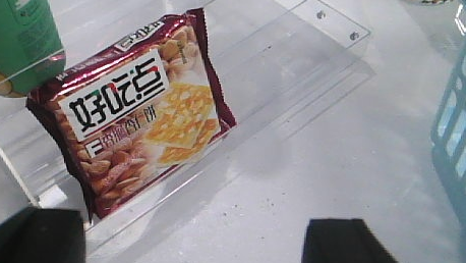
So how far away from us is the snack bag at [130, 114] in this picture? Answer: 14.2 inches
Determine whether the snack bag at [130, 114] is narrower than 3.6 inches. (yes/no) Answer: no
